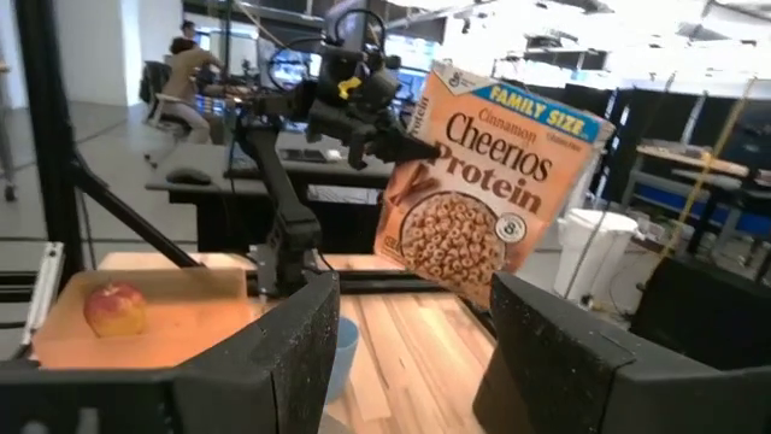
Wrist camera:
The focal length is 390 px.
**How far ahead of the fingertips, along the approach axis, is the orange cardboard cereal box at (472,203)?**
16.6 inches

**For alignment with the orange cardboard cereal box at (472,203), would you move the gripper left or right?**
right

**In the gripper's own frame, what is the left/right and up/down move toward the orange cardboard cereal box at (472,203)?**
right 4.4 inches, down 4.5 inches

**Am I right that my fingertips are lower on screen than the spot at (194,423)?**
no

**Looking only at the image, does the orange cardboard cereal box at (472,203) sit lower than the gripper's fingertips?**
no

